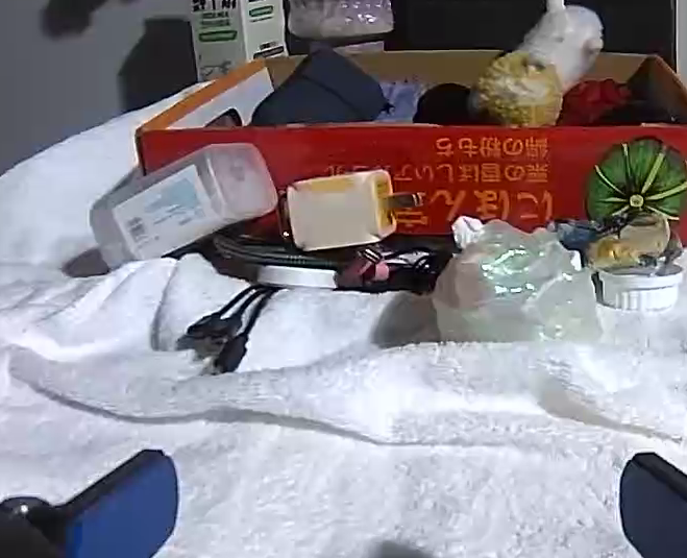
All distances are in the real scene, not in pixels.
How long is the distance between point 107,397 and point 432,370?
140 mm

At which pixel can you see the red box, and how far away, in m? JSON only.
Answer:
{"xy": [504, 162], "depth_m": 0.392}

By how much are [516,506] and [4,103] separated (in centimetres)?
120.8

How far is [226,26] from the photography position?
2.427ft

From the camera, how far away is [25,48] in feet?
3.701

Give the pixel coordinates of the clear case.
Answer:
[181,201]

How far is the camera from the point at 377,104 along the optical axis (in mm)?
575

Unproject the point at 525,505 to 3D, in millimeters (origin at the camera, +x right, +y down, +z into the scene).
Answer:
(57, 73, 236)

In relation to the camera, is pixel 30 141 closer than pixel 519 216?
No

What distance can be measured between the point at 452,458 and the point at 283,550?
0.226 feet

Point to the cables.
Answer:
[232,323]

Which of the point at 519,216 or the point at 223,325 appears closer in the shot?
the point at 223,325

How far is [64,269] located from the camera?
0.480m

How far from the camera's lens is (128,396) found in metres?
0.316

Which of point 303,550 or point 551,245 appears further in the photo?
point 551,245

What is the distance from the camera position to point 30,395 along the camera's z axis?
13.18 inches

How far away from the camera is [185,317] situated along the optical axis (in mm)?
359

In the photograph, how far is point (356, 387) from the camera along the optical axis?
0.907 feet

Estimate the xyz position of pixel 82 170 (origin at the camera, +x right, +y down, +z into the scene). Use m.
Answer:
(-0.198, -0.081, 0.560)

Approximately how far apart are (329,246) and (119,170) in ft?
0.908
